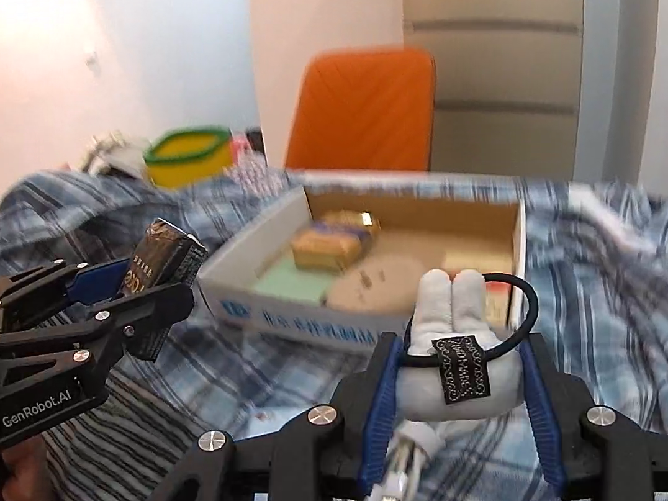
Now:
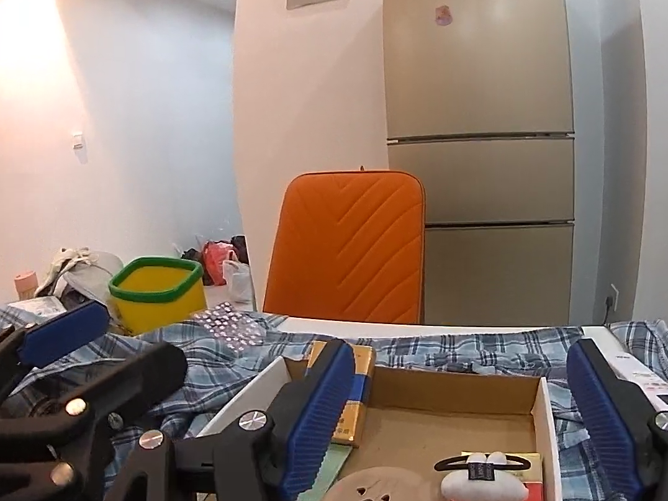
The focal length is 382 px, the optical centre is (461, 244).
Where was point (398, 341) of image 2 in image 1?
[404, 184]
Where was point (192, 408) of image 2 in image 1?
[223, 238]
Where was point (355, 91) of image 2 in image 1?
out of view
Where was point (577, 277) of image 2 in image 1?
[582, 170]
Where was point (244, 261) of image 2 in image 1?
[260, 149]
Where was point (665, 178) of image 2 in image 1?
out of view
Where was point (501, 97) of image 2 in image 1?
out of view
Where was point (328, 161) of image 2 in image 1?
[344, 49]
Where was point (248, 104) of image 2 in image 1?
[264, 0]
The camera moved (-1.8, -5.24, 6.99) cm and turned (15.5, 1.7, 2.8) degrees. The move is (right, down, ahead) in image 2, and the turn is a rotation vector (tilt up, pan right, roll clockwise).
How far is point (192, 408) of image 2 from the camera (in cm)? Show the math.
Match in image 1: (223, 238)
Lens distortion: too large to triangulate
Estimated depth ~ 25.5 cm
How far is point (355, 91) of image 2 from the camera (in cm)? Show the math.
Match in image 1: out of view, so can't triangulate
Estimated depth ~ 146.9 cm
